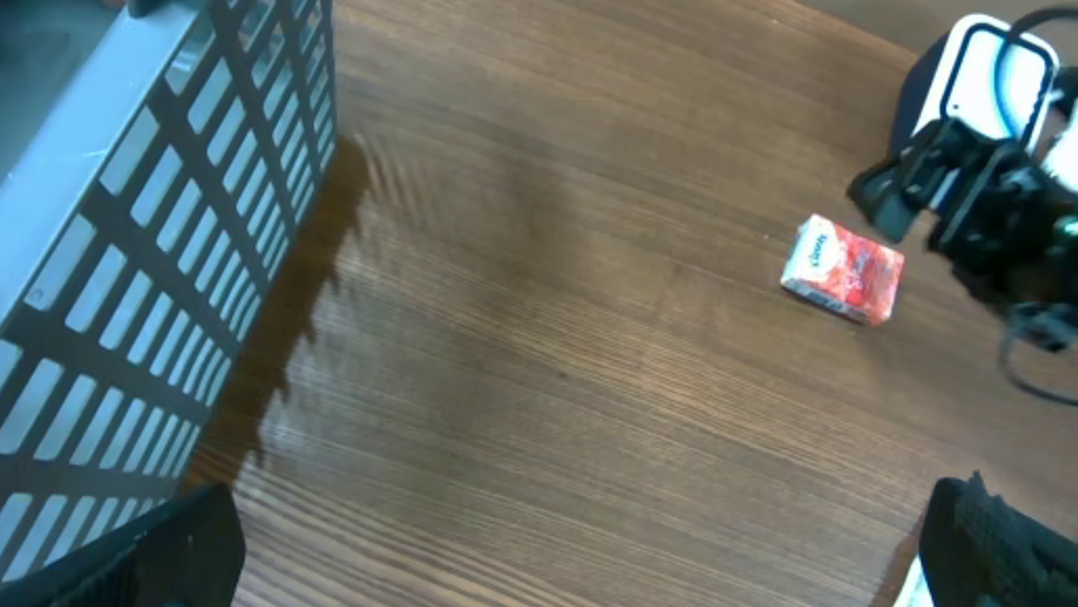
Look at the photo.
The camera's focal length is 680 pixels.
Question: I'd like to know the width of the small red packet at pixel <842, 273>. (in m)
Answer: 0.076 m

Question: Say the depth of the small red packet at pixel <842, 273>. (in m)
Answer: 0.466 m

